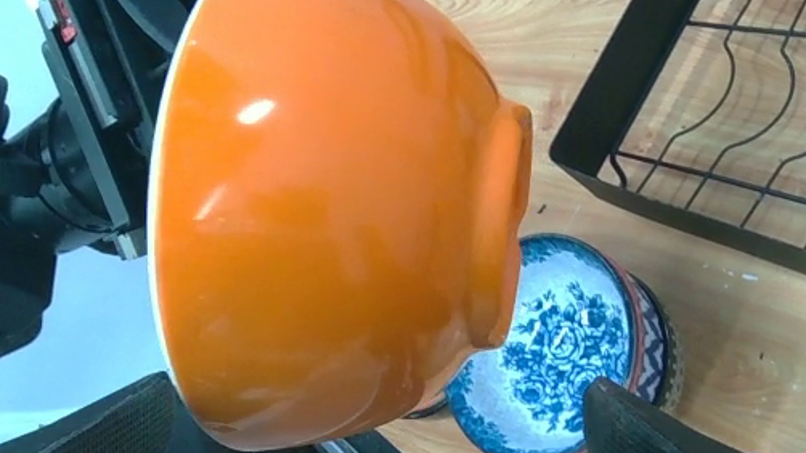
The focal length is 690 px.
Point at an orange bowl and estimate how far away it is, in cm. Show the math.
Location: (337, 198)
Edge pixels: (152, 184), (519, 223)
Size in pixels = √((519 − 152)² + (223 − 184)²) = 369 px
Physical size ≈ 6.8 cm
Distance from the camera = focal length × physical size / size in pixels = 690 × 6.8 / 369 = 12.7 cm
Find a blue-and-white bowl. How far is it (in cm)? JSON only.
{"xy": [588, 326], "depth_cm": 38.1}
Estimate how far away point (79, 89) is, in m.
0.229
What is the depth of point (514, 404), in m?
0.394
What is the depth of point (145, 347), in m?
0.820
